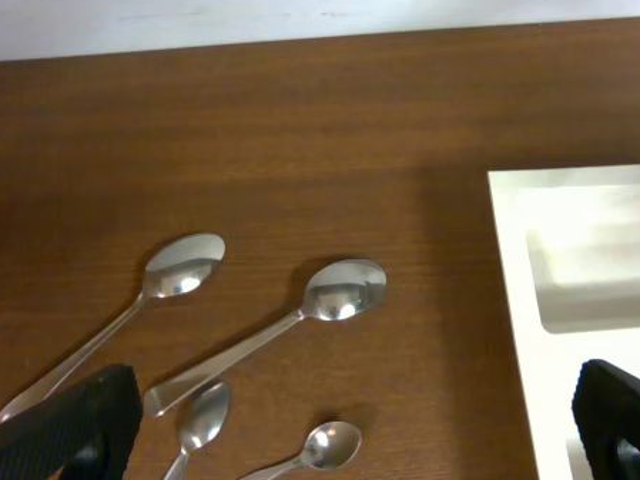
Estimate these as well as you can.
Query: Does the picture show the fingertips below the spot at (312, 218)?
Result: yes
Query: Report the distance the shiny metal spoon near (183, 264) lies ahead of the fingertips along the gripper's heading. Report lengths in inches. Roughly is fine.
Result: 9 inches
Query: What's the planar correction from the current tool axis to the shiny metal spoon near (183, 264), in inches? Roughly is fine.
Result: 5 inches left / 4 inches down
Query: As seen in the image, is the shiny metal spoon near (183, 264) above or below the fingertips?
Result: above
